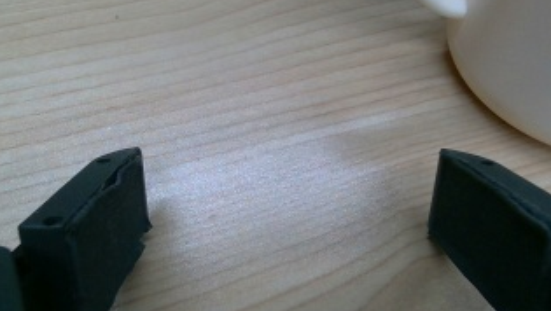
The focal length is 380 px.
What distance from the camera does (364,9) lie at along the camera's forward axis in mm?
146

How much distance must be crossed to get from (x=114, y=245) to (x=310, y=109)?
0.07 meters

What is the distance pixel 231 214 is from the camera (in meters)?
0.10

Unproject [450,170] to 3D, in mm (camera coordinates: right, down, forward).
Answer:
(37, 3, 84)

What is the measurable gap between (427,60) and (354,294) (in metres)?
0.09

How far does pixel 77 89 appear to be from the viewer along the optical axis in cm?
12.1

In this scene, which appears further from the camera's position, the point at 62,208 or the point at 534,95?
the point at 534,95

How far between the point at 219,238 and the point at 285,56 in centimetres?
6.7

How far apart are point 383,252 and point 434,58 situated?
73mm

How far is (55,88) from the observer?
0.12m

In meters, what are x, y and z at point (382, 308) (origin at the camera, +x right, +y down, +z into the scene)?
(0.026, 0.038, 0.096)

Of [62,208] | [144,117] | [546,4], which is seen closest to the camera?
[62,208]

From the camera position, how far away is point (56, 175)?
4.19 inches

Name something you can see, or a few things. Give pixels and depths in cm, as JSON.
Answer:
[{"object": "mug", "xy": [546, 44], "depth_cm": 10.0}]

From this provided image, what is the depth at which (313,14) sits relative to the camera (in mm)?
143

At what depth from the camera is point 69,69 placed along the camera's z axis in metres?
0.12

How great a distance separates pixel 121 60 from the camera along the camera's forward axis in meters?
0.13

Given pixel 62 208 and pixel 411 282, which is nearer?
pixel 62 208
